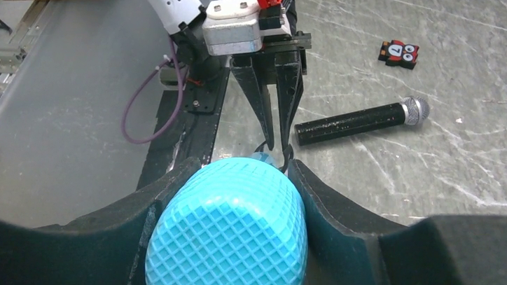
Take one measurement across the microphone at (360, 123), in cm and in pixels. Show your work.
Real span ≈ 22.4 cm
Edge pixels: (298, 139), (428, 106)
Span in the image = √((428 - 298)² + (139 - 106)²) = 134 px
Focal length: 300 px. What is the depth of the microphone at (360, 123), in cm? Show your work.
Depth = focal length · real span / span in the image = 300 · 22.4 / 134 = 50.1 cm
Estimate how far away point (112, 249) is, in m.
0.060
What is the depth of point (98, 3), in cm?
79.1
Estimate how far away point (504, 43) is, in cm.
60.6
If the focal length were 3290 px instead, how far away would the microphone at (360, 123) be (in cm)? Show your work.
Depth = focal length · real span / span in the image = 3290 · 22.4 / 134 = 550.0 cm
